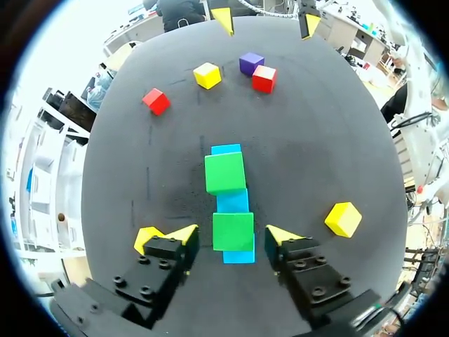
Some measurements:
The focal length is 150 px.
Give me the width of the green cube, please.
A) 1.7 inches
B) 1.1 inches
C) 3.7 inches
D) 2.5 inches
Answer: B)
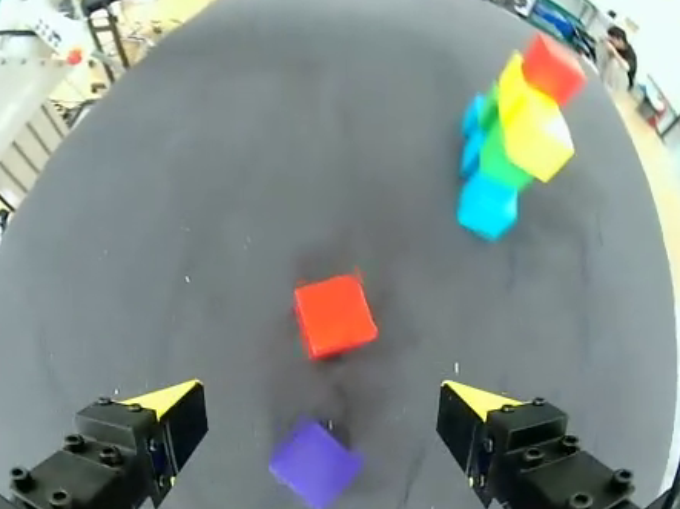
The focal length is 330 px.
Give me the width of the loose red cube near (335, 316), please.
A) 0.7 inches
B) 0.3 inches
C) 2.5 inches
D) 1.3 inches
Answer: D)
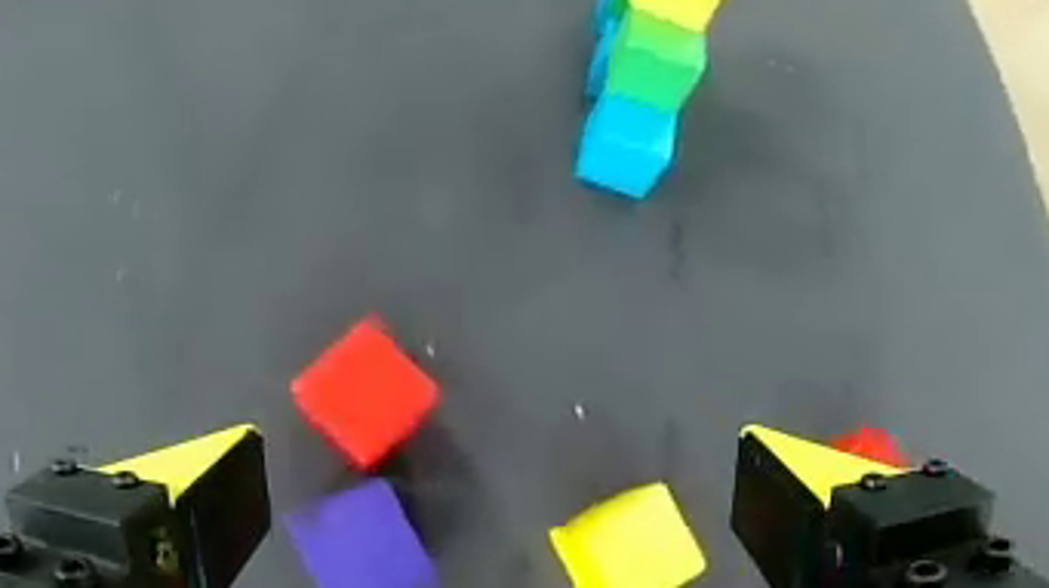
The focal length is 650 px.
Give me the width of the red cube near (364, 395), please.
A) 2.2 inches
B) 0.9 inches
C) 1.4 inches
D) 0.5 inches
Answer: C)
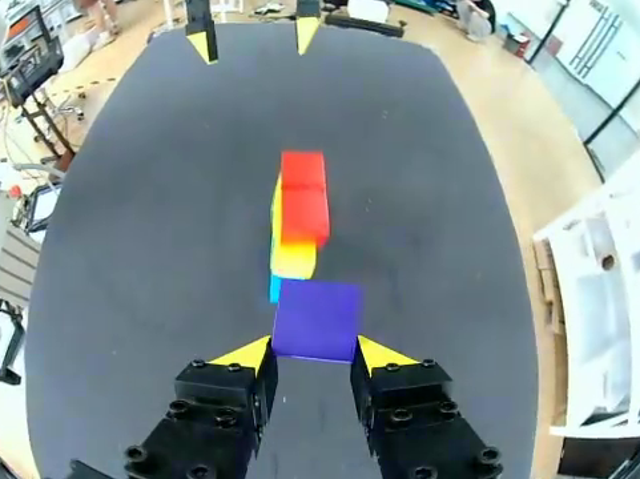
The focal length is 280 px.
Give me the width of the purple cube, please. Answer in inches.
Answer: 1.2 inches.
